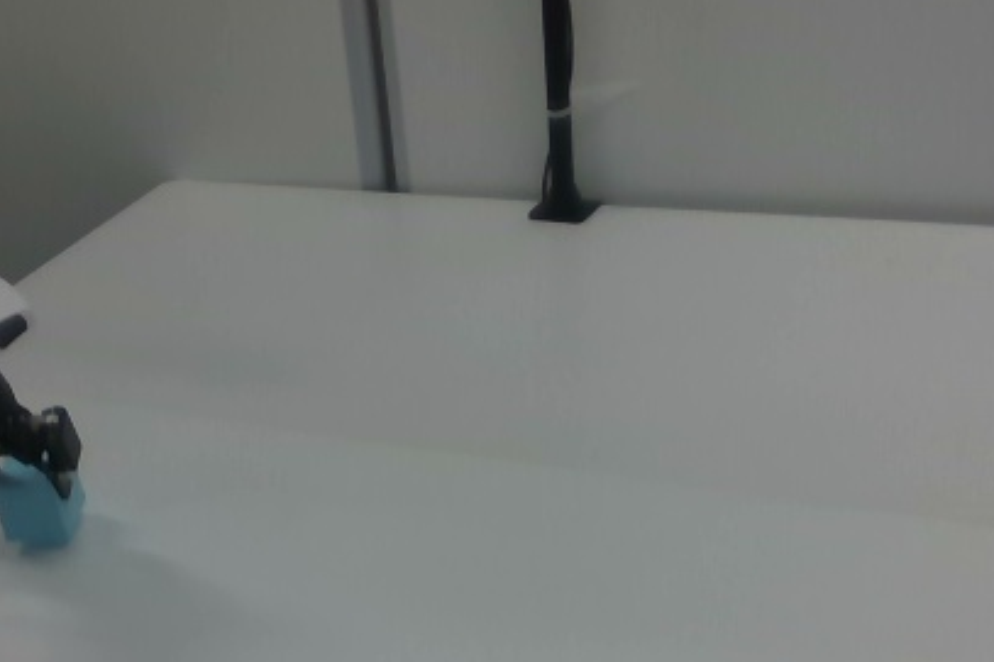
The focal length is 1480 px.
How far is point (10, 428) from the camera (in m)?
1.249
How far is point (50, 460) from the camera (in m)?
1.297
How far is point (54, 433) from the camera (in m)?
1.248
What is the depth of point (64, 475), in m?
1.310
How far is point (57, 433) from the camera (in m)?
1.248
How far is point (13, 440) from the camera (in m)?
1.263
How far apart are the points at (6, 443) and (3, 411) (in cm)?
3.9
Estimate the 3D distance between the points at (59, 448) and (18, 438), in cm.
3.6
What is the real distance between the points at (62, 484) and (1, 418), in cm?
11.1
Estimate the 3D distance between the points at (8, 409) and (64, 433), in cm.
5.7
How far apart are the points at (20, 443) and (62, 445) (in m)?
0.037
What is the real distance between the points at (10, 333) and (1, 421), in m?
0.079
